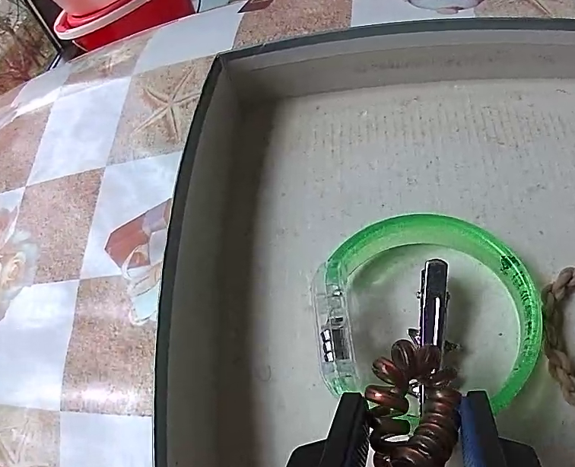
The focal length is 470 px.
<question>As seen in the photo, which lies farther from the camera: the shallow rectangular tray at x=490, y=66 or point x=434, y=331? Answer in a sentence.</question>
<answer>Seen from the camera, of the shallow rectangular tray at x=490, y=66 and point x=434, y=331 the further one is the shallow rectangular tray at x=490, y=66.</answer>
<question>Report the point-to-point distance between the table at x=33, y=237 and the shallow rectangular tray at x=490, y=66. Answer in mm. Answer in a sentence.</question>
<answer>Measured in 3D, the distance from the table at x=33, y=237 to the shallow rectangular tray at x=490, y=66 is 250 mm.</answer>
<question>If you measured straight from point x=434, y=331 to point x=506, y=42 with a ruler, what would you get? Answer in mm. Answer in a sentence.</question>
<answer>The 3D distance between point x=434, y=331 and point x=506, y=42 comes to 133 mm.</answer>
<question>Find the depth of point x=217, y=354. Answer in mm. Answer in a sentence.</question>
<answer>Along the camera's viewing axis, point x=217, y=354 is 166 mm out.</answer>
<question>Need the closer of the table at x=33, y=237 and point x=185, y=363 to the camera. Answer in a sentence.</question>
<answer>Of the table at x=33, y=237 and point x=185, y=363, the lower depth value goes to point x=185, y=363.</answer>
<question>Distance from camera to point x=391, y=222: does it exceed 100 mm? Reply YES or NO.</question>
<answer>YES</answer>
